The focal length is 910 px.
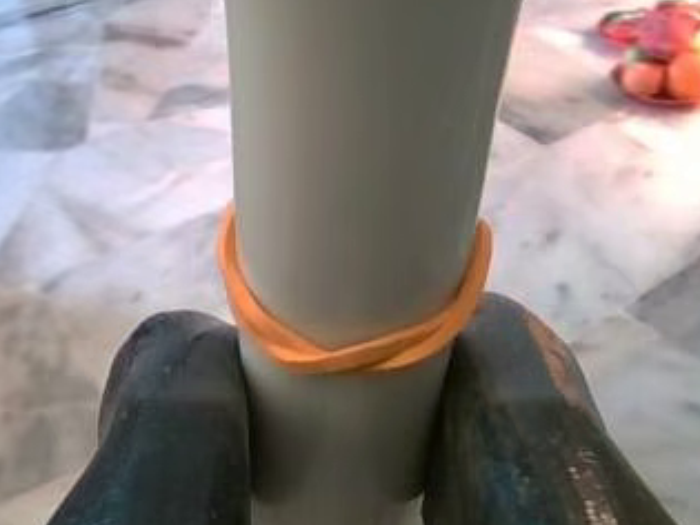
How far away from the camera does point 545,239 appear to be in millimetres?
1265

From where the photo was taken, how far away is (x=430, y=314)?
7.4 cm

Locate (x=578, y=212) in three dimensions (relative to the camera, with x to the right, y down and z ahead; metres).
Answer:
(0.316, -0.069, 1.305)

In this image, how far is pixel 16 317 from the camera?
1.186 metres

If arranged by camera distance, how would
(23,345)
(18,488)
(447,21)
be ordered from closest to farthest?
(447,21) → (18,488) → (23,345)

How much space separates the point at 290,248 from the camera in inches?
2.78

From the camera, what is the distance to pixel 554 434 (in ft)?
0.241

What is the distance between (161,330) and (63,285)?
119.4 cm

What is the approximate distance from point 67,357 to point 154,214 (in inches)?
11.83

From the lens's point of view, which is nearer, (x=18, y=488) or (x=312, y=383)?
(x=312, y=383)

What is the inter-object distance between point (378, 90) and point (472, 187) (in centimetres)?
1.3

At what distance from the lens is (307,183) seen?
0.220ft

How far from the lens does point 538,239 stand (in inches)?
49.83

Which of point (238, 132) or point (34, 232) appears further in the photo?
point (34, 232)

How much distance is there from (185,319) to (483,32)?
0.056m

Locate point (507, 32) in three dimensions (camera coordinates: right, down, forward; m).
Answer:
(0.011, -0.016, 0.066)

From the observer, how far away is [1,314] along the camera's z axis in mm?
1191
